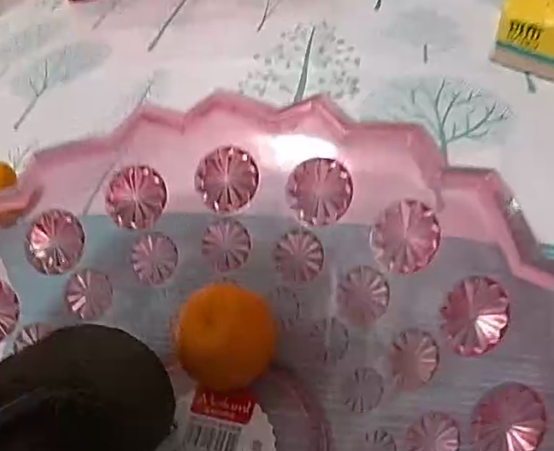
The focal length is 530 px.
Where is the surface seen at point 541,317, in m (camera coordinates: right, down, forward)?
(0.085, 0.027, 0.152)

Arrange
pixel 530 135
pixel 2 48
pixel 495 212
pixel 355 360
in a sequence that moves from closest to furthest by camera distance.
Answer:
1. pixel 495 212
2. pixel 355 360
3. pixel 530 135
4. pixel 2 48

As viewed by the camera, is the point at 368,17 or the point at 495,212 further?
the point at 368,17

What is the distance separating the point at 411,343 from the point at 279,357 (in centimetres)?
5.7

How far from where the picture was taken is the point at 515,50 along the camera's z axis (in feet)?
1.121

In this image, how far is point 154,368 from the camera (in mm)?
177

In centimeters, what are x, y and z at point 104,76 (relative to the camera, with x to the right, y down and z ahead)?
(-14.2, -12.7, 40.2)

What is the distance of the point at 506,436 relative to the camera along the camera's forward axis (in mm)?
144

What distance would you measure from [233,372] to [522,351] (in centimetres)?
10.3

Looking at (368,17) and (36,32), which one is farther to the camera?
(36,32)

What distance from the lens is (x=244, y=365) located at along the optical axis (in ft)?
0.610

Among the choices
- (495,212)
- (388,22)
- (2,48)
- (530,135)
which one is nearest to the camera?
(495,212)

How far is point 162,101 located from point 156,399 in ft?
0.798

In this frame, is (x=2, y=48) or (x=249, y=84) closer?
(x=249, y=84)

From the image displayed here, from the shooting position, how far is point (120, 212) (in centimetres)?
23.4

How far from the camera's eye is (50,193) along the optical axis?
22.4cm

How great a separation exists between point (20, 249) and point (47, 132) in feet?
0.578

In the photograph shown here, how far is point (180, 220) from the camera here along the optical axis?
0.776 feet

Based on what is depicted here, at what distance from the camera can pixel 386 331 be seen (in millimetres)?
197

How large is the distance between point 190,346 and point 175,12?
0.378m

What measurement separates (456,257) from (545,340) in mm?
49

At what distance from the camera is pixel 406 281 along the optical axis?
0.198 meters

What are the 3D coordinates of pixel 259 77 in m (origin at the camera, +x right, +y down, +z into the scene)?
(-0.015, -0.107, 0.365)
